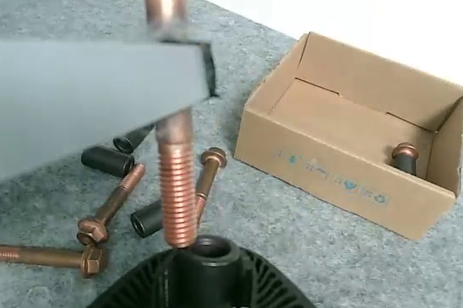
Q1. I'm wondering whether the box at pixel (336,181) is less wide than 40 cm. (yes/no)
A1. Yes

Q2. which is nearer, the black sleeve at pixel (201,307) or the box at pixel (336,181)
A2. The black sleeve

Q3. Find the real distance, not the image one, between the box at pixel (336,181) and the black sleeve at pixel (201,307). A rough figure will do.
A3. Approximately 7 in

